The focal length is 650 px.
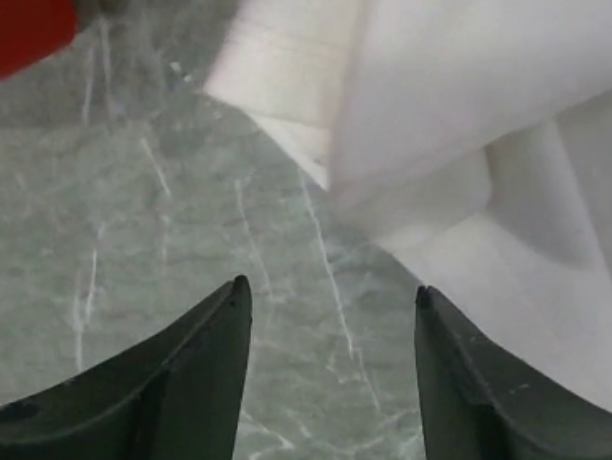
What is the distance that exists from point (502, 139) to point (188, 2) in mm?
91

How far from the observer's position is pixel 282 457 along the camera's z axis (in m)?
0.257

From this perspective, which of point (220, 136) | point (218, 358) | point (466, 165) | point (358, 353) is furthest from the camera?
point (358, 353)

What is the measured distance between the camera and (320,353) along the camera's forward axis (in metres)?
0.223

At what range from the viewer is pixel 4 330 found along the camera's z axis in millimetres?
273

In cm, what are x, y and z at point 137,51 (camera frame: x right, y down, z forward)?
(-4.8, -5.1, 18.7)

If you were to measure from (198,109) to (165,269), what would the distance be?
63 millimetres

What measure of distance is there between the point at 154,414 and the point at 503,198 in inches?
4.74

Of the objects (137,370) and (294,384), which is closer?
(137,370)

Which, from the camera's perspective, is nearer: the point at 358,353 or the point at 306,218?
the point at 306,218

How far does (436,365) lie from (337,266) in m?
0.100

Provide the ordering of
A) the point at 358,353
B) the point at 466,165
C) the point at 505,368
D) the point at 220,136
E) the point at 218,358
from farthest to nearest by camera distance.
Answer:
the point at 358,353
the point at 220,136
the point at 466,165
the point at 218,358
the point at 505,368

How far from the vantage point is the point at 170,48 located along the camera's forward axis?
0.183m

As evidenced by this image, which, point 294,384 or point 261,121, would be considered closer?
point 261,121

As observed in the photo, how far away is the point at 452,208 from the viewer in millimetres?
179

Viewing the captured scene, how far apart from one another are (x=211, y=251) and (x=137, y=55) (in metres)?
0.066

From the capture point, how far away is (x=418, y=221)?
184 mm

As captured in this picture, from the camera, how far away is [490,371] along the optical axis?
0.092 m

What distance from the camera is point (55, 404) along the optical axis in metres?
0.081

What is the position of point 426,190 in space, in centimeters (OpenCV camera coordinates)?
(3.3, -1.1, 17.7)

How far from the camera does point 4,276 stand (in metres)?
0.255

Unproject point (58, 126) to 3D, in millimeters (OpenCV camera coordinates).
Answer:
(-78, -33, 210)

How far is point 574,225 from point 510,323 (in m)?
0.039
